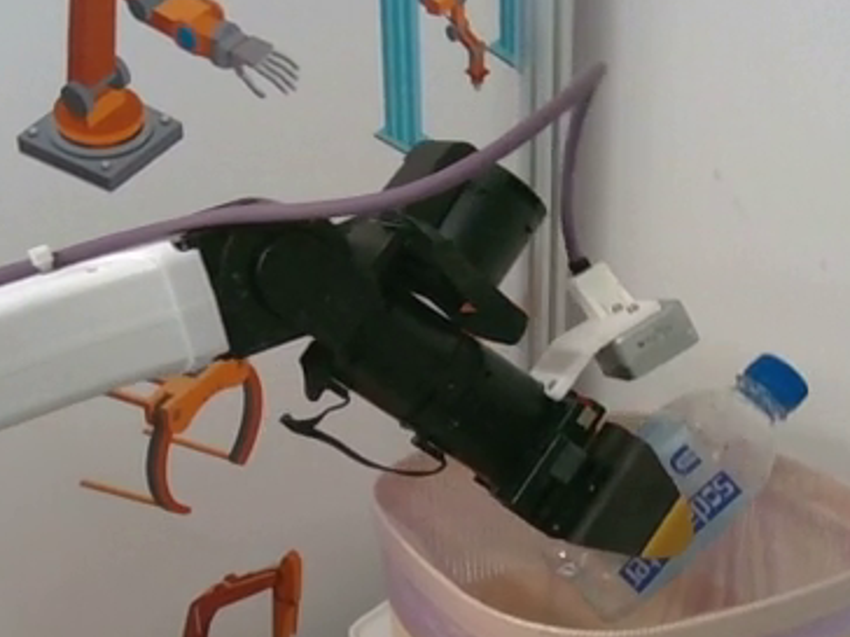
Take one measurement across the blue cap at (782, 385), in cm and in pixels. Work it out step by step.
True size ≈ 3.2 cm
Opposite edges: (754, 360), (801, 401)
Apparent size = √((801 − 754)² + (401 − 360)²) = 62 px
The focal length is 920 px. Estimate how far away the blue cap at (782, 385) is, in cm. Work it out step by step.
Distance from the camera = focal length × true size / apparent size = 920 × 3.2 / 62 = 47.5 cm
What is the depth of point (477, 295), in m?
0.432
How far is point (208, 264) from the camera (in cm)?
38.4
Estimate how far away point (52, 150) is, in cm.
69.1
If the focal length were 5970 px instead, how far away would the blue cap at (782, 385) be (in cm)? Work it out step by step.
Distance from the camera = focal length × true size / apparent size = 5970 × 3.2 / 62 = 308.1 cm
